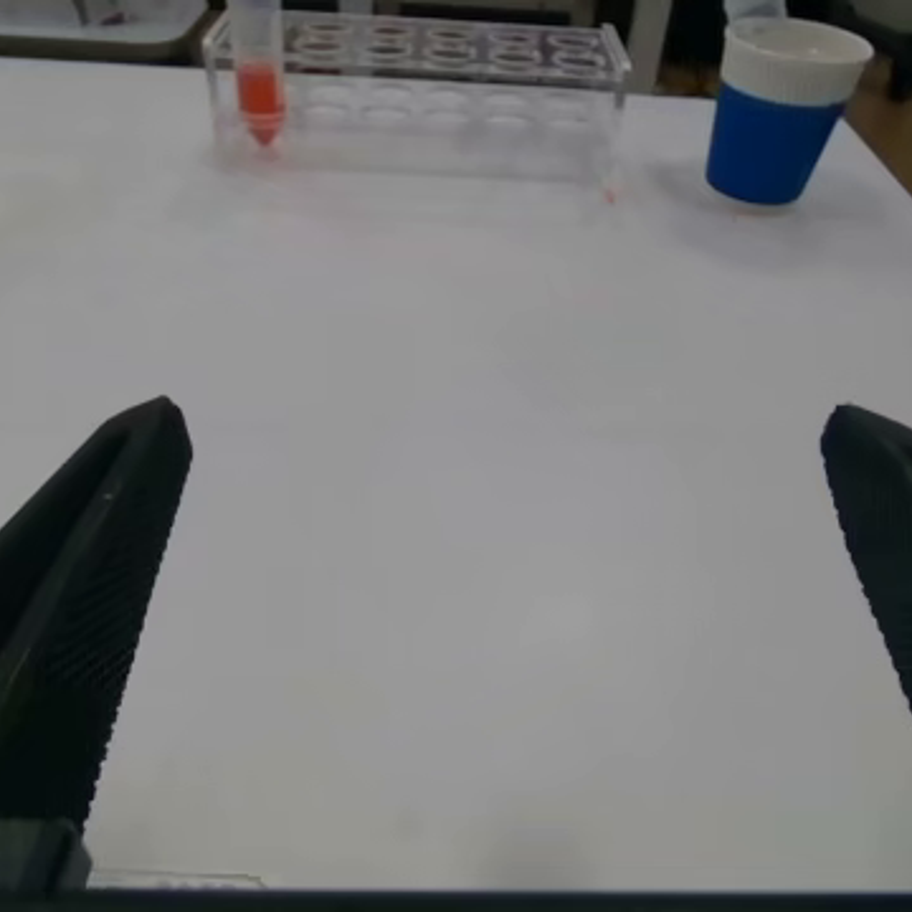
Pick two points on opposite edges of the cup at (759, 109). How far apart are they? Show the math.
True size ≈ 6.4 cm
Edge pixels: (718, 103), (836, 120)
Size in the image = sqrt((836 - 718)^2 + (120 - 103)^2) = 119 px
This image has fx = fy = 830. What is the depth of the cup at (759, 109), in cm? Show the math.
Depth = focal length * true size / size in the image = 830 * 6.4 / 119 = 44.6 cm
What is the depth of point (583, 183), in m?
0.508
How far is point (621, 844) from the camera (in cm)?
22.3
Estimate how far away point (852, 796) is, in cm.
23.6
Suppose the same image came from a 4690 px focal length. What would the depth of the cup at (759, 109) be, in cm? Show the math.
Depth = focal length * true size / size in the image = 4690 * 6.4 / 119 = 252.2 cm
